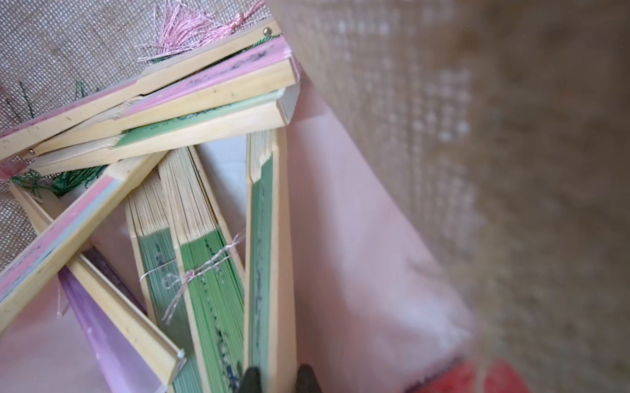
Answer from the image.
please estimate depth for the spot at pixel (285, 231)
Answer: about 4.6 inches
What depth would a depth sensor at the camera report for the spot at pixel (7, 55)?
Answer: about 7.2 inches
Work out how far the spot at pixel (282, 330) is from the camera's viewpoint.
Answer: about 3.6 inches
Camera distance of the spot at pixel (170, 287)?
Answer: about 5.4 inches
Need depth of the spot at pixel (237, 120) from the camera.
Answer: about 5.2 inches
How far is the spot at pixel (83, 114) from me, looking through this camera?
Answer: about 7.4 inches
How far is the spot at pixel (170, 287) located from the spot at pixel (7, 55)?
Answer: about 7.5 inches
